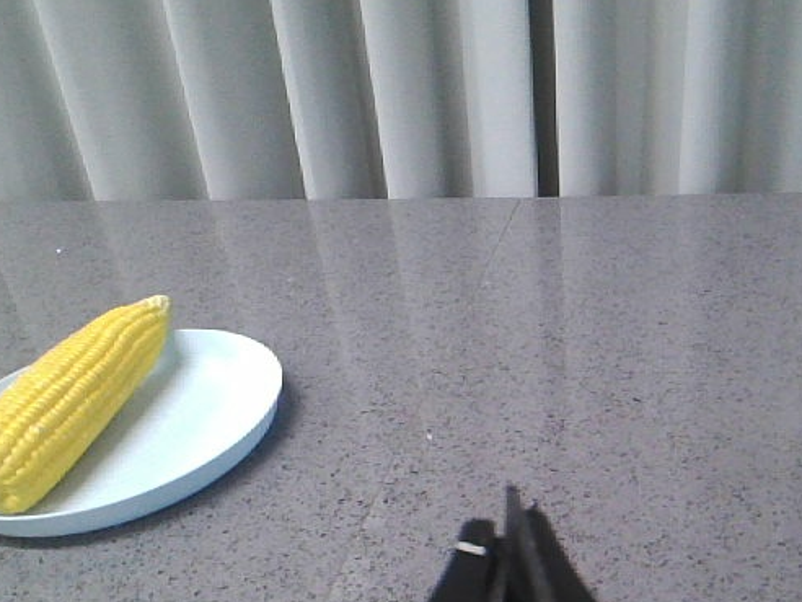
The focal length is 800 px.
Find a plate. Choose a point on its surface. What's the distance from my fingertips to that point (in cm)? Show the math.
Where the fingertips would meet: pixel (514, 578), depth ≈ 11.7 cm
Plate: pixel (202, 408), depth ≈ 46.9 cm
Forward = object depth - fingertip depth = 46.9 - 11.7 = 35.2 cm
Right of the fingertips ≈ -17.2 cm
Down from the fingertips ≈ -0.2 cm
Total distance = √(forward² + right² + down²) = √(35.2² + (-17.2)² + (-0.2)²) = 39.2 cm
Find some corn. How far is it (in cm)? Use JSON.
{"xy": [39, 424], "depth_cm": 39.8}
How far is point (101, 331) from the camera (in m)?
0.465
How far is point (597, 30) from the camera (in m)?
0.707
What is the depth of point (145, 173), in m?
0.858
